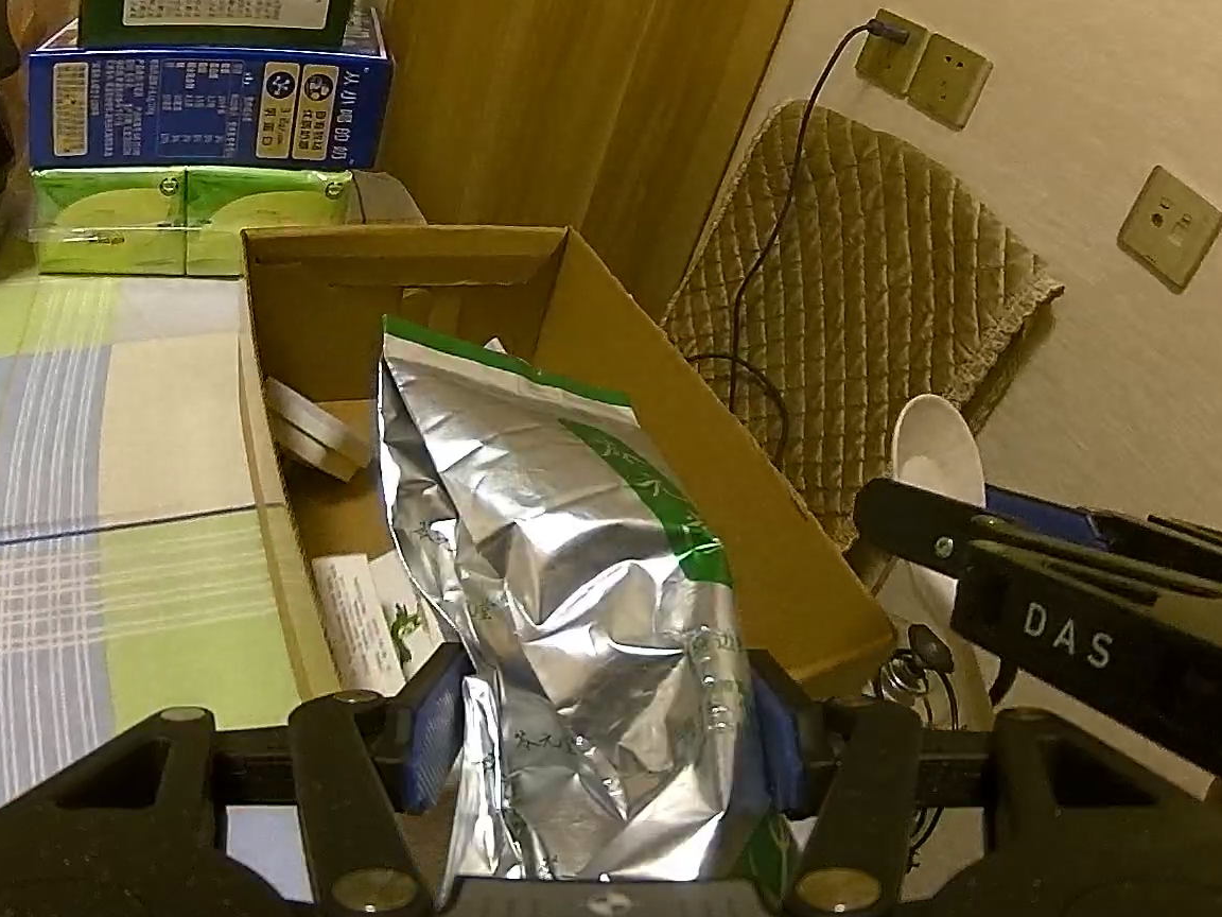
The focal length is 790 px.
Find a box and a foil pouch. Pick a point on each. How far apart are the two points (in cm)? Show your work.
Box: at (137, 105), depth: about 44.9 cm
Foil pouch: at (609, 757), depth: about 12.6 cm
Difference across the image: about 45.7 cm
Depth difference = 44.9 - 12.6 = 32.3 cm
Straight-line distance = sqrt(difference across the image^2 + depth difference^2) = sqrt(45.7^2 + 32.3^2) = 56.0 cm
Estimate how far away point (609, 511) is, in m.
0.148
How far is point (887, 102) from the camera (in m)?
0.794
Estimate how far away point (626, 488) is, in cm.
15.2
